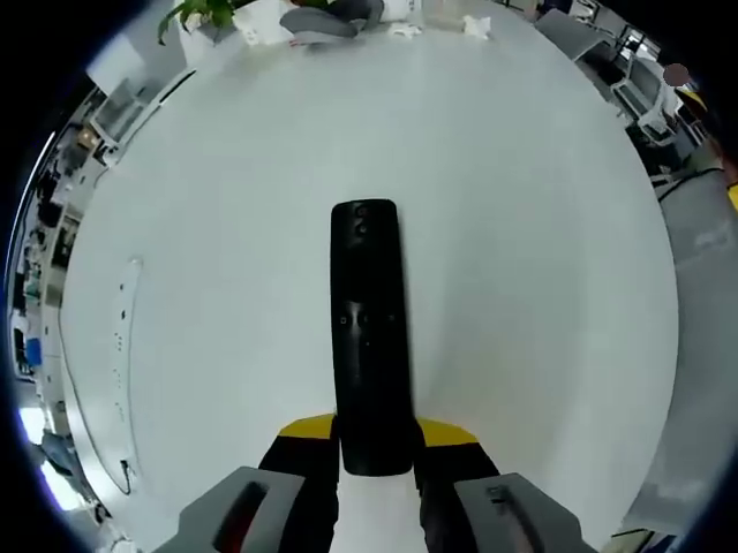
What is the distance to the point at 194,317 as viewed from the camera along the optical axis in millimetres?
140

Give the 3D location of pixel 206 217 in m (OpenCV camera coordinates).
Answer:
(-0.144, -0.065, 0.154)

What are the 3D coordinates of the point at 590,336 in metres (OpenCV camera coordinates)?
(0.147, 0.028, 0.123)

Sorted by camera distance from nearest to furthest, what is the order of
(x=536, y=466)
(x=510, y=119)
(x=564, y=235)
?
1. (x=536, y=466)
2. (x=564, y=235)
3. (x=510, y=119)

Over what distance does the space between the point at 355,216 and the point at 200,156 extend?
0.708 feet

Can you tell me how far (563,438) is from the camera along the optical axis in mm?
112

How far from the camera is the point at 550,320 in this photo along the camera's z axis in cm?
12.7

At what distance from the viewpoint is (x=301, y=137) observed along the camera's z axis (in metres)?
0.161

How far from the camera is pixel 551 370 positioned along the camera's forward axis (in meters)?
0.122

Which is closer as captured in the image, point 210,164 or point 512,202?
point 512,202

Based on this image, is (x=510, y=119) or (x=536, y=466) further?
(x=510, y=119)

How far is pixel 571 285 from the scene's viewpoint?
13.0 centimetres

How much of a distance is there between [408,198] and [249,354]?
14.0 centimetres

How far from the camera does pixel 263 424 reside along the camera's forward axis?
12.6 centimetres

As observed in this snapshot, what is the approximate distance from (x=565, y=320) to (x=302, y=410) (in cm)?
17.4

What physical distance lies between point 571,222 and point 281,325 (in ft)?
0.706

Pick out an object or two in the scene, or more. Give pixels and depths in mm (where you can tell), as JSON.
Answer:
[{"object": "white table", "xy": [542, 229], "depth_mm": 137}, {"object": "white strip", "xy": [123, 333]}, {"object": "long black remote control", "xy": [367, 311], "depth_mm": 113}]

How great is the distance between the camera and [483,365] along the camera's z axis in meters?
0.126
